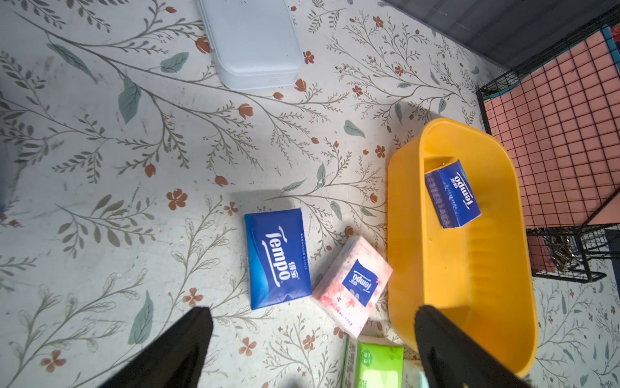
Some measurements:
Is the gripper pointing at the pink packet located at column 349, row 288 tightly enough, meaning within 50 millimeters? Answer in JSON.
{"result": false}
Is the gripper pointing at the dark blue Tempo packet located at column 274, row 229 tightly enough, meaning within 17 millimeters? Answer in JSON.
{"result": false}
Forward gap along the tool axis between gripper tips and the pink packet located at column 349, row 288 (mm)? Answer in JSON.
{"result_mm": 82}
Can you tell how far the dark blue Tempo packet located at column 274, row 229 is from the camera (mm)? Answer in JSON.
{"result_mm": 188}
